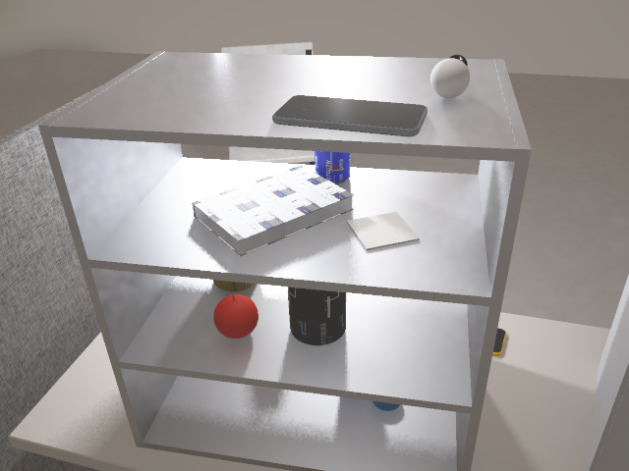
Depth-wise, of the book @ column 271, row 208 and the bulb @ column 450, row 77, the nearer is the bulb.
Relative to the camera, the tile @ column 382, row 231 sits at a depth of 725 mm.
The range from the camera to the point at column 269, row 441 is 873 mm.
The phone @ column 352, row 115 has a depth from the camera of 580 mm.
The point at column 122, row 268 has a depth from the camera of 691 mm.
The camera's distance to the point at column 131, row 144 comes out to 773 mm.
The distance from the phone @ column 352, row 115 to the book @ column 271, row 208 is 207 mm.
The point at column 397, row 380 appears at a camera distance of 742 mm.
